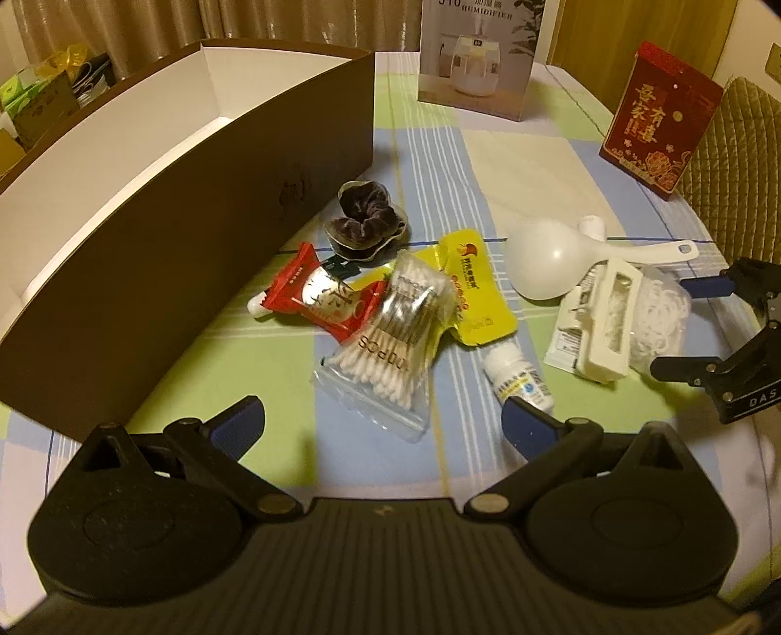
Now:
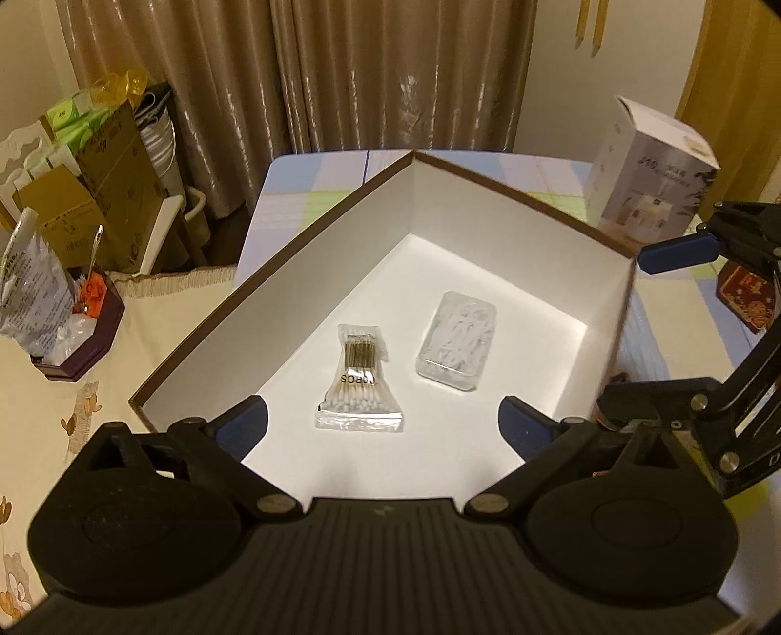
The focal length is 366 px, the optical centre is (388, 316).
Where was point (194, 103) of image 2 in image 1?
[131, 70]
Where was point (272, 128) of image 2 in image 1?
hidden
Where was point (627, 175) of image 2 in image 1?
[434, 21]
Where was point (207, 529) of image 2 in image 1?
on the gripper
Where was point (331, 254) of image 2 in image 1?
[116, 125]
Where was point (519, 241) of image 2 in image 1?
[290, 91]
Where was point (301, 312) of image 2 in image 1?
[93, 175]
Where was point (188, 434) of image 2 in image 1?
on the gripper
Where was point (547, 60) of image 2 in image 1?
out of view
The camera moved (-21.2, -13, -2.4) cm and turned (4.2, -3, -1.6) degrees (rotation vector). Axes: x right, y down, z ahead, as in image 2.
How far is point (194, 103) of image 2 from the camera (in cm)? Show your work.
Match in image 1: (131, 70)
Lens distortion: too large to triangulate
Depth by eye ≈ 103.5 cm
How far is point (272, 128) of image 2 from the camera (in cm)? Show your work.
Match in image 1: hidden, so can't triangulate
Depth by eye ≈ 128.1 cm
